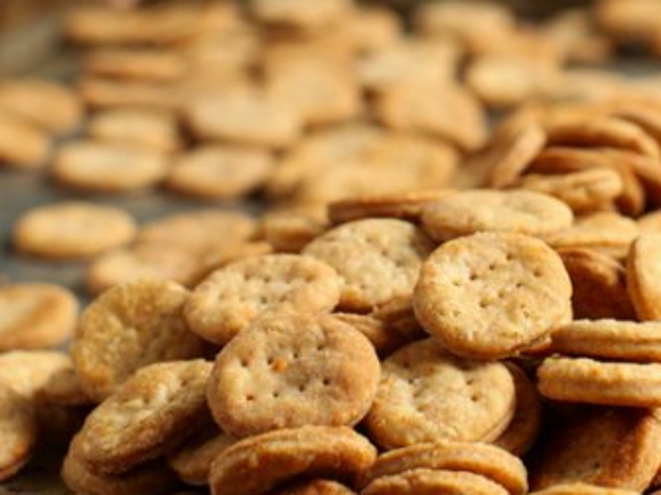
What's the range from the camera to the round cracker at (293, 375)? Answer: 49.5 cm.
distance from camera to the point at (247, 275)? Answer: 53.4 cm.
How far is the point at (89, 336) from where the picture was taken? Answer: 53.8 cm.
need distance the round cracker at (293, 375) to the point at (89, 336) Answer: 6.3 cm.
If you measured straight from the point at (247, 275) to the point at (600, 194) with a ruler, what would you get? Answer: 7.8 cm.
